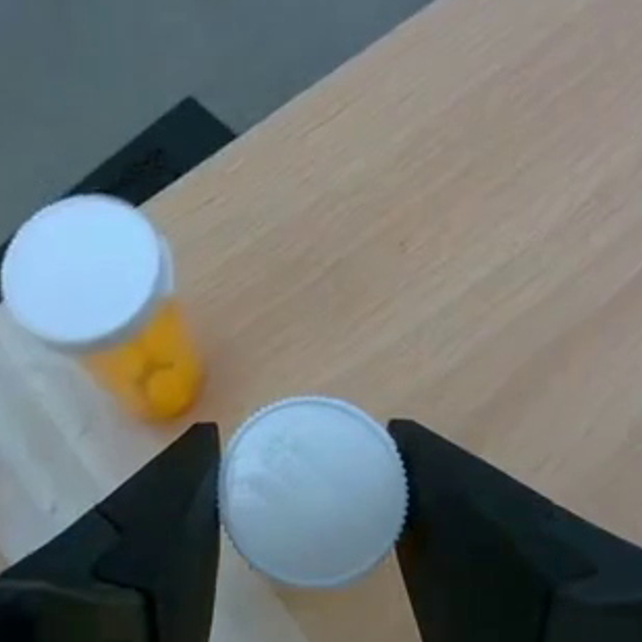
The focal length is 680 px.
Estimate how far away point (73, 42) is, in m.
1.480
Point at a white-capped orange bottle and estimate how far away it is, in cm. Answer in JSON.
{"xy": [88, 260], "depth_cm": 10.4}
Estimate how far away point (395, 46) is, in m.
0.186
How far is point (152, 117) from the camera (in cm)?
137.8
